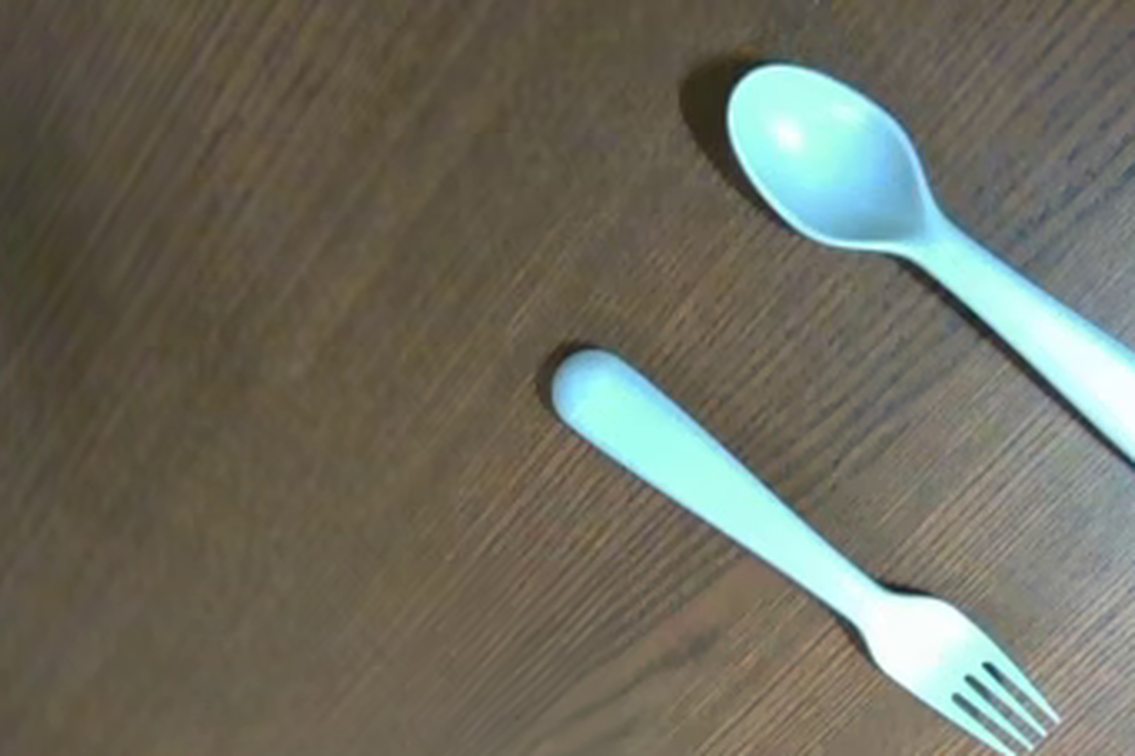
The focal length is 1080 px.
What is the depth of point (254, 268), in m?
0.29
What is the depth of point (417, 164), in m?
0.28
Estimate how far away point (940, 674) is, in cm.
29.4
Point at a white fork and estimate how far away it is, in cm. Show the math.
Pixel: (787, 537)
Endpoints: (564, 363), (1044, 738)
Apparent span = sqrt((1044 - 564)^2 + (738 - 363)^2) = 609 px
Real span: about 16.8 cm
Depth = focal length * real span / apparent span = 1080 * 16.8 / 609 = 29.8 cm
